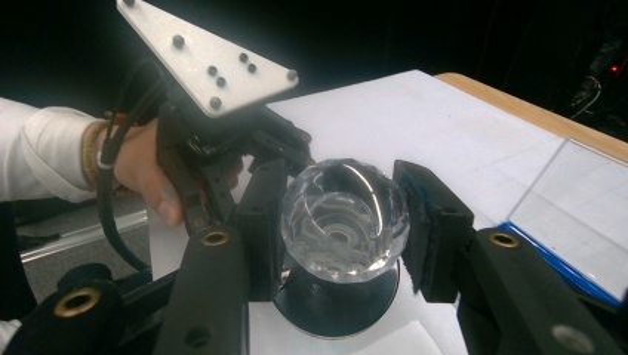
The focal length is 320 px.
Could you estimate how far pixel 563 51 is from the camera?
1247 mm

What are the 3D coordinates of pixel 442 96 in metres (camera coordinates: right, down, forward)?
(0.207, -0.129, 0.515)

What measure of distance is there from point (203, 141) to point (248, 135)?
3.2 cm

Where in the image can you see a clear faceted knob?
(342, 218)

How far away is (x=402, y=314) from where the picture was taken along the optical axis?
232mm

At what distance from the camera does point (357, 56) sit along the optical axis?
129.4cm

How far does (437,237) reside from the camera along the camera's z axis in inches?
2.99

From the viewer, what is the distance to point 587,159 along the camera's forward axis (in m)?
0.241

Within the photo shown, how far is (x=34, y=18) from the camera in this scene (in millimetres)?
804

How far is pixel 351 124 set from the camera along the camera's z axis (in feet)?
1.479

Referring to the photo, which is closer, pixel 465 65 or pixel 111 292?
pixel 111 292

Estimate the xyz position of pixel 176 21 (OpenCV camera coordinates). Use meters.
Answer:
(-0.068, -0.078, 0.161)

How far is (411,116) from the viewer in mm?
468

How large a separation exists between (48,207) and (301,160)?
1.419 metres

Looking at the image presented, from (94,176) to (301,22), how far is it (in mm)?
1014

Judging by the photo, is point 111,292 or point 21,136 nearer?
point 111,292

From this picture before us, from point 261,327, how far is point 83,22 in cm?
100.2
